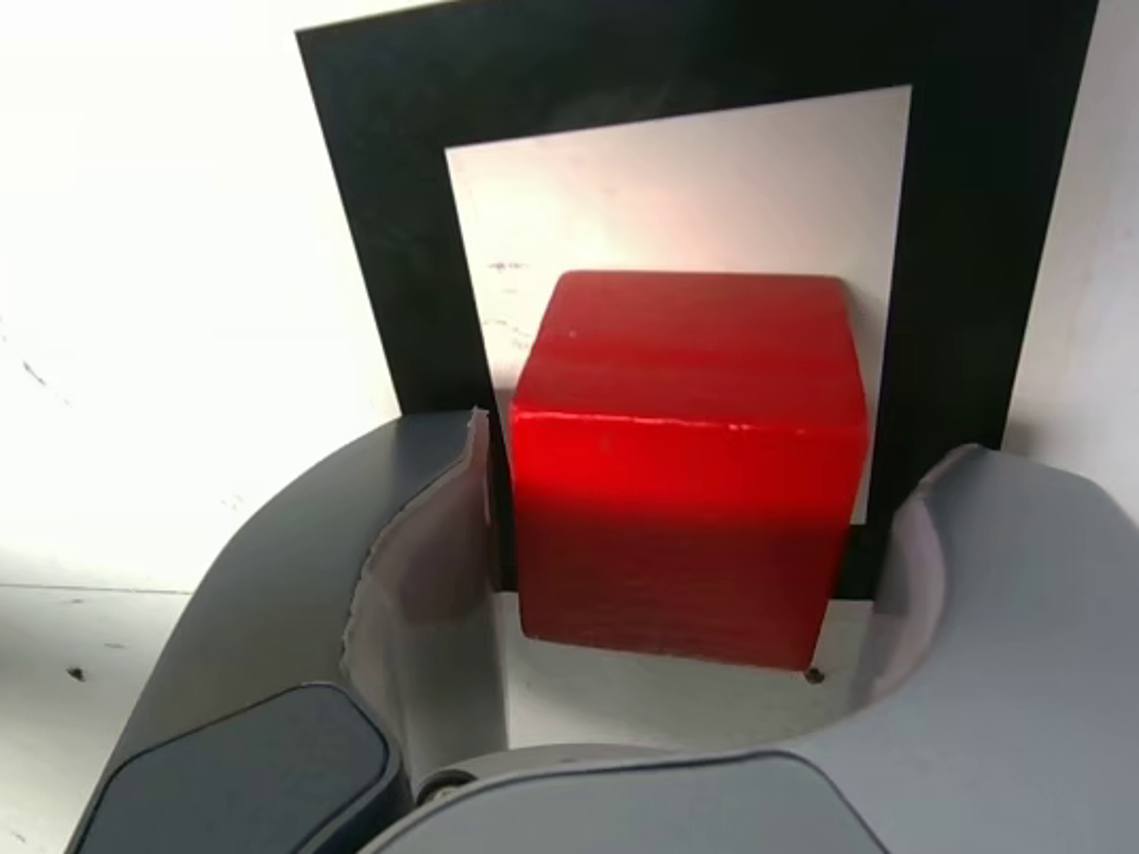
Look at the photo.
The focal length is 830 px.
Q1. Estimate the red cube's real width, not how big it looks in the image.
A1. 4.0 cm wide.

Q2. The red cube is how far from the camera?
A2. Looks like 9.6 cm.

